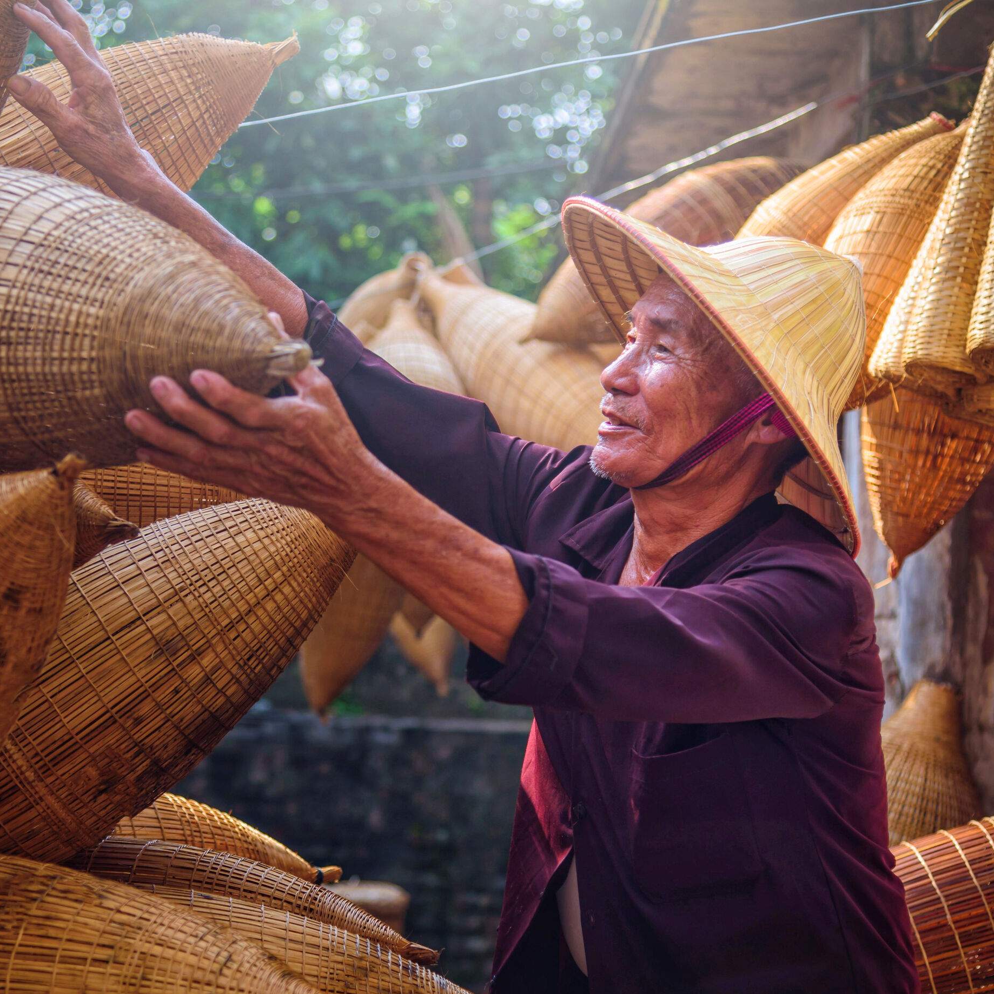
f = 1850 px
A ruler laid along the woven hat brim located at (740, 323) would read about 0.42 m.
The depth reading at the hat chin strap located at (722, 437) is 1.79 m.
